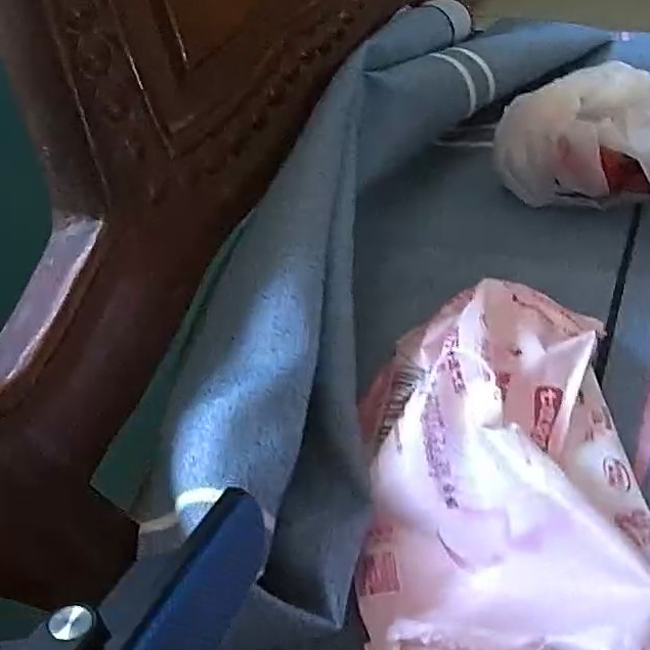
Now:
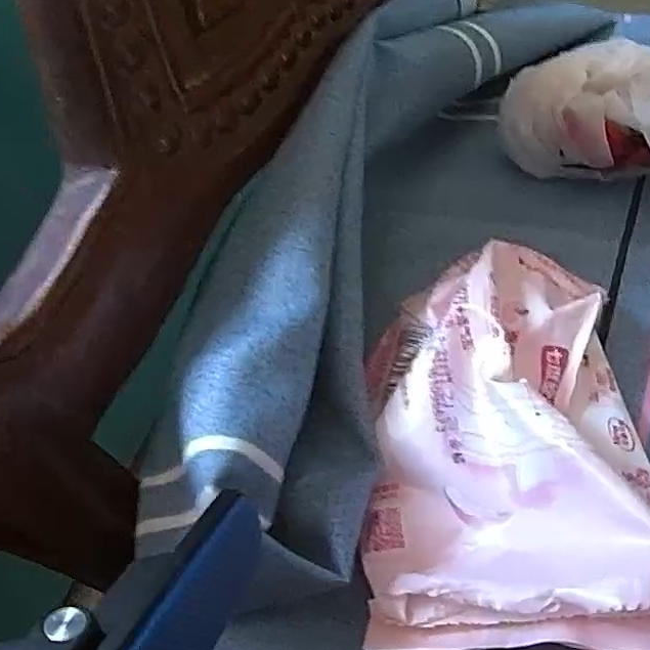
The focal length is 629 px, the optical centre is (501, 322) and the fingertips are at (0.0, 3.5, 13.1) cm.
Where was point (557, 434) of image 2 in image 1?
[548, 481]
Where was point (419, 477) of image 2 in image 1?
[412, 520]
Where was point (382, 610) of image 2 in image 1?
out of view
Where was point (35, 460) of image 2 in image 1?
[32, 510]
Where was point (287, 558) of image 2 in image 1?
[279, 608]
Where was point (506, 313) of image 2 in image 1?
[498, 355]
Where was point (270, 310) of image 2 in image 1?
[260, 359]
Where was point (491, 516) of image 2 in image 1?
[484, 560]
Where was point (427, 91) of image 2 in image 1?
[420, 122]
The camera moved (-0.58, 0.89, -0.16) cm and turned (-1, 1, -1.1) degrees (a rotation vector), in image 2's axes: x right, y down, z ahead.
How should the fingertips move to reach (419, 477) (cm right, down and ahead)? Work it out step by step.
Same point in image 1: (412, 520)
Lens distortion: too large to triangulate
Estimated depth ≈ 16.4 cm
Right of the camera ≈ -2.2 cm
Down from the camera ≈ 4.2 cm
From the fingertips = (right, down, depth) - fingertips = (-2.2, 4.2, 16.4) - (0.0, 3.5, 13.1) = (-2.2, 0.7, 3.3) cm
If I closed now, would that point be between the fingertips? no
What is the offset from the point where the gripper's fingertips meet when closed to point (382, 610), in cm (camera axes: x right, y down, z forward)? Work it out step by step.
Same point in image 1: out of view, so can't triangulate
Estimated depth ≈ 14.6 cm
Right of the camera ≈ -3.0 cm
Down from the camera ≈ 7.3 cm
From the fingertips = (right, down, depth) - fingertips = (-3.0, 7.3, 14.6) - (0.0, 3.5, 13.1) = (-3.0, 3.8, 1.5) cm
If I closed now, would that point be between the fingertips? no
